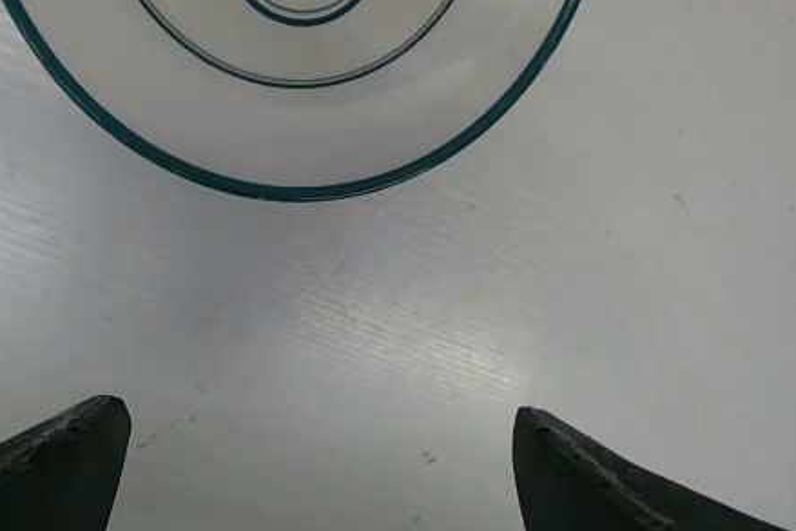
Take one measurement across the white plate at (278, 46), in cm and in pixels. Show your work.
Physical size ≈ 16.8 cm
Opposite edges: (33, 48), (553, 48)
Apparent size = 553 − 33 = 520 px
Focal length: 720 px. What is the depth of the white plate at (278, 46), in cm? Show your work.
Distance = focal length × physical size ÷ apparent size = 720 × 16.8 ÷ 520 = 23.3 cm
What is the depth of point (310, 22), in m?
0.23
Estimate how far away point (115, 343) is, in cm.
27.4
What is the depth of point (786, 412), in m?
0.39
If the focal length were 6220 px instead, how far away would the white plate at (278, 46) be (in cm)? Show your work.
Distance = focal length × physical size ÷ apparent size = 6220 × 16.8 ÷ 520 = 201.0 cm
